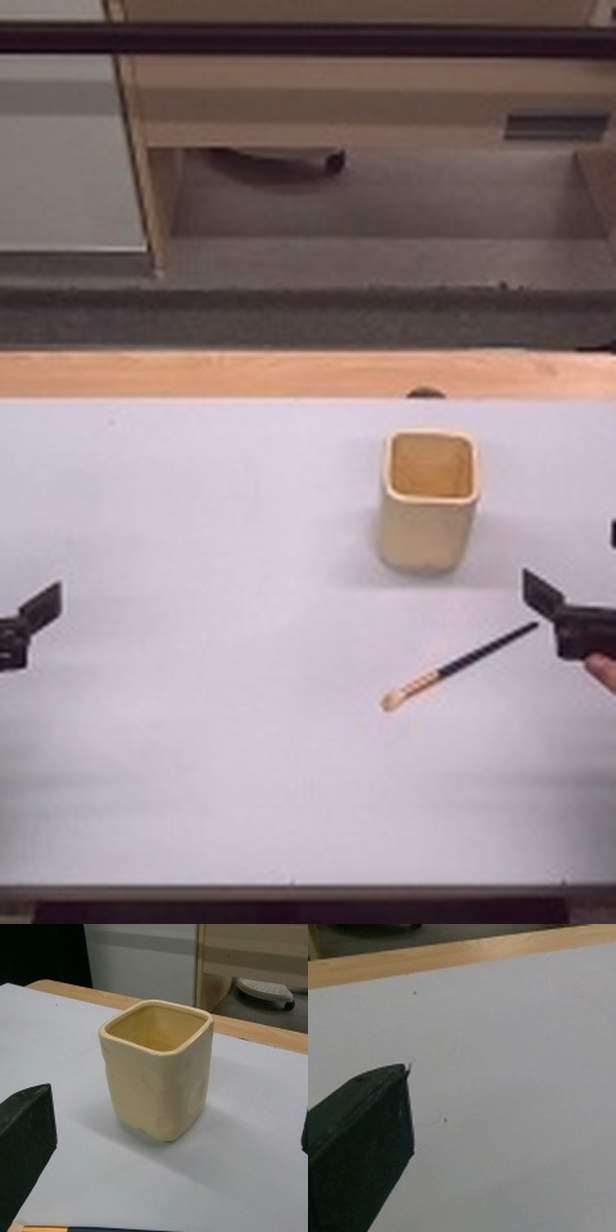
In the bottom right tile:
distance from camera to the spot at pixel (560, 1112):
26.4 centimeters.
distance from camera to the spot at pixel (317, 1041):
33.1 centimeters.
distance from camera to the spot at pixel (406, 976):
39.8 centimeters.
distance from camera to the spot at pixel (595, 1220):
20.7 centimeters.
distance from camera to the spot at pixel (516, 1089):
28.3 centimeters.
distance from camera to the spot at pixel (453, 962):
45.5 centimeters.
